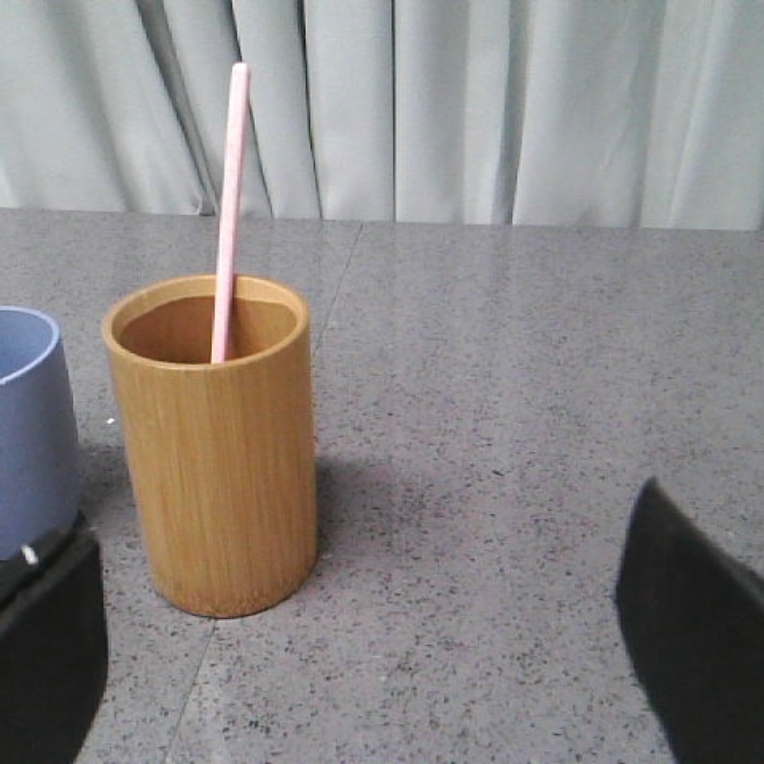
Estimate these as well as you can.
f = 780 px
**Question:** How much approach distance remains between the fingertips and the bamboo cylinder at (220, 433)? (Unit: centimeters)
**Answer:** Approx. 16.7 centimeters.

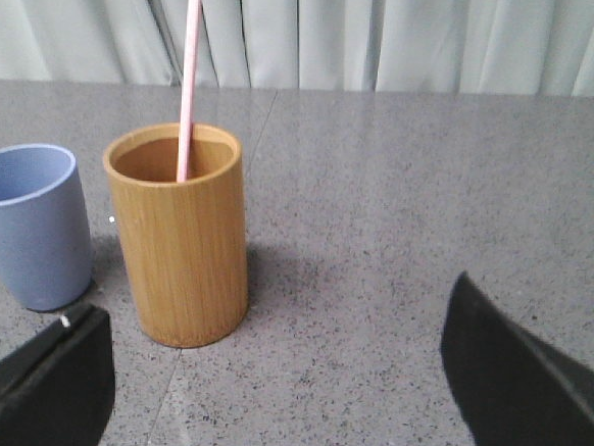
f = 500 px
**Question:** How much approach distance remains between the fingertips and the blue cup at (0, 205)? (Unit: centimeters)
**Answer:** Approx. 18.2 centimeters.

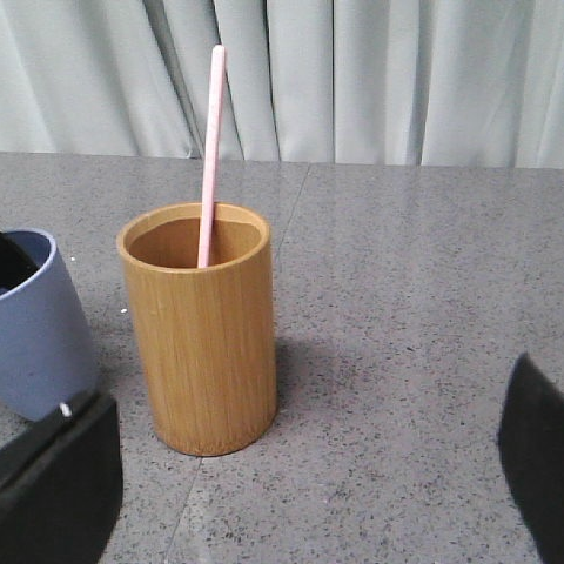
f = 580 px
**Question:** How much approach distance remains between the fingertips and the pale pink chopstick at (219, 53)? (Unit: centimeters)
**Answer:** Approx. 25.5 centimeters.

